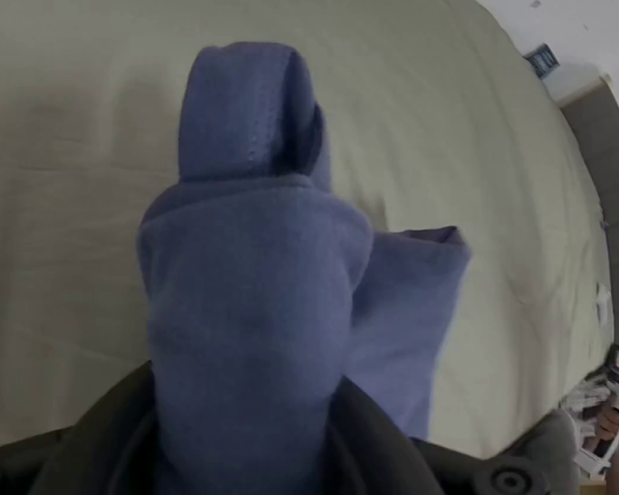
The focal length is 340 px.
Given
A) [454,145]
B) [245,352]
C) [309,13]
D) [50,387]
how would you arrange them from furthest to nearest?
[454,145], [309,13], [50,387], [245,352]

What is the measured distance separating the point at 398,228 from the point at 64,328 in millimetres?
227

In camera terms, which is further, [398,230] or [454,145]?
[454,145]

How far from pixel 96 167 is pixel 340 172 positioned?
0.156m

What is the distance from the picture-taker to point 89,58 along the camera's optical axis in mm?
135

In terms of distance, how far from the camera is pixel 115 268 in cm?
13.2

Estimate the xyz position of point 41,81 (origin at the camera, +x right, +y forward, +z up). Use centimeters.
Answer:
(-13.4, 11.7, 8.3)

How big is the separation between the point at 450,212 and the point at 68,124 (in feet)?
1.030

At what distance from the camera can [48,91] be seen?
11.9 cm

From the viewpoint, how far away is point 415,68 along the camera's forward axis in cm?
34.5

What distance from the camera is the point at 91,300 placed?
4.86 inches

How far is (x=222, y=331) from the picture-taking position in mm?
69

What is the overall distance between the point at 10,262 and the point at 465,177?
0.396m

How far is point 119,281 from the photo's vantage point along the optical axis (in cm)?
13.2

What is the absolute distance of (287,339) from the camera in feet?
0.230

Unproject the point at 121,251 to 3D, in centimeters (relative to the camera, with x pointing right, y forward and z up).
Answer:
(-8.4, 13.5, -0.3)

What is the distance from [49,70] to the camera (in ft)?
0.394

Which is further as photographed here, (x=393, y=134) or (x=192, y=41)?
(x=393, y=134)

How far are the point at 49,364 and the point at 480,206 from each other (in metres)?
0.403

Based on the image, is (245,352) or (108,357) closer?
(245,352)

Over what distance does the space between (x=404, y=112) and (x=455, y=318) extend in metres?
0.194

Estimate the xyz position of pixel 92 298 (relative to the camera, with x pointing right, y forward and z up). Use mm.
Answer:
(-93, 124, -25)

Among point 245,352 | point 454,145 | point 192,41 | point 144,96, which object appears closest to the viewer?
point 245,352
